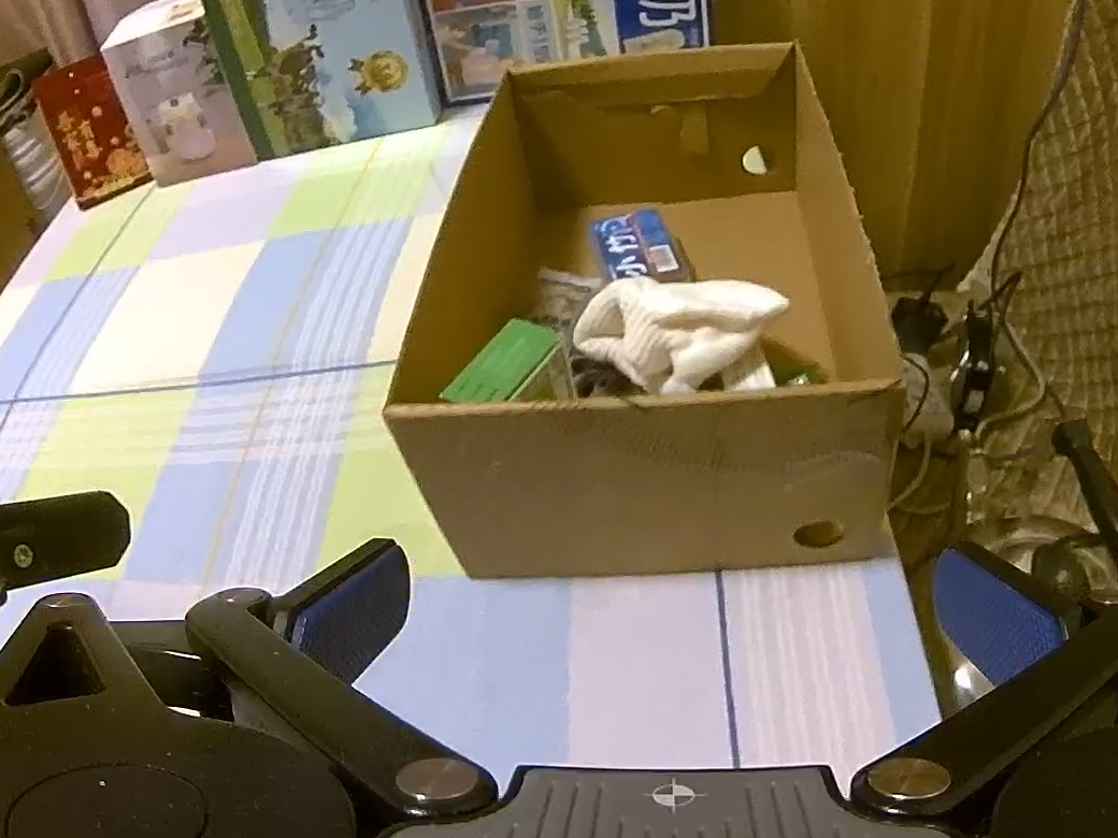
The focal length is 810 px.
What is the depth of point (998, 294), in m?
0.92
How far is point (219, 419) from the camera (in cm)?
50.8
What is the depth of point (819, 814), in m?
0.05
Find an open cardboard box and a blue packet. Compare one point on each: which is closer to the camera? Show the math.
Open cardboard box: at (641, 458), depth: about 33.2 cm
Blue packet: at (641, 244), depth: about 54.5 cm
Comparison: 33.2 < 54.5
Closer: open cardboard box
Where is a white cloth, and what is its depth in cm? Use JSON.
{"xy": [683, 332], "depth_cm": 42.0}
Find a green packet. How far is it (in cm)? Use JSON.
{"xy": [502, 365], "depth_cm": 35.1}
